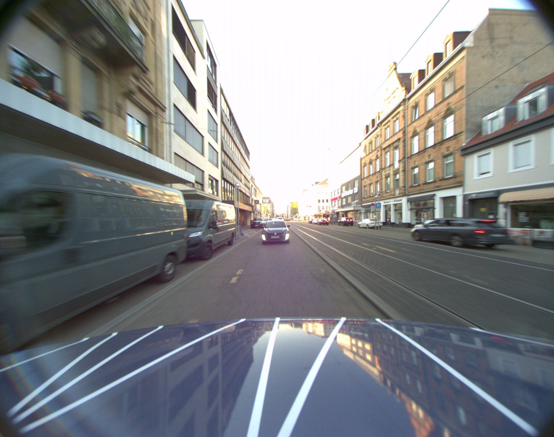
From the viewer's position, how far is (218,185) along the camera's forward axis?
22.1 m

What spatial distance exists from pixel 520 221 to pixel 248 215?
40.7 m

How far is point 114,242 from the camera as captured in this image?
3.20 m

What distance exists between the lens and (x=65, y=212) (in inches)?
97.7

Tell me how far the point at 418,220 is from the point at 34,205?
33067mm

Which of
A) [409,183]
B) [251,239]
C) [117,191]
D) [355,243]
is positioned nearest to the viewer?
[117,191]

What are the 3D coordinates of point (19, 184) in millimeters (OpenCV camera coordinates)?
(-2784, -385, 2094)

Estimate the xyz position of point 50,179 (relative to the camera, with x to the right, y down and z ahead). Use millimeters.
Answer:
(-2756, -494, 2357)

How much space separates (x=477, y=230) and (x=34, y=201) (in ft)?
43.4

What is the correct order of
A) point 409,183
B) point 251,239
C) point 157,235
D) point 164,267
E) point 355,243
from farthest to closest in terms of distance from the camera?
point 409,183 → point 251,239 → point 355,243 → point 164,267 → point 157,235

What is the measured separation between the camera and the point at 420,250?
29.5 feet

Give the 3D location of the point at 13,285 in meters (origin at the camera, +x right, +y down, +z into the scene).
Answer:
(-2.66, 0.65, 1.96)

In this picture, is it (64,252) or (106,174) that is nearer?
(64,252)

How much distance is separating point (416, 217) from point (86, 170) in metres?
32.8

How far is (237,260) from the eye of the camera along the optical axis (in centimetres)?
797

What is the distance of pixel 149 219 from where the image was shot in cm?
412

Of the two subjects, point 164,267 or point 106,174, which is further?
point 106,174

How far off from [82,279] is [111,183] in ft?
5.31

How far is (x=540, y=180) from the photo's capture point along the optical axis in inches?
479

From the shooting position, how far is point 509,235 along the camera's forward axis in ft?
26.0

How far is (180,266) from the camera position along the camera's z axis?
5669 mm

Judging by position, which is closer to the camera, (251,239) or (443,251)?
(443,251)

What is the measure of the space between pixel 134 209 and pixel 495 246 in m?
12.5
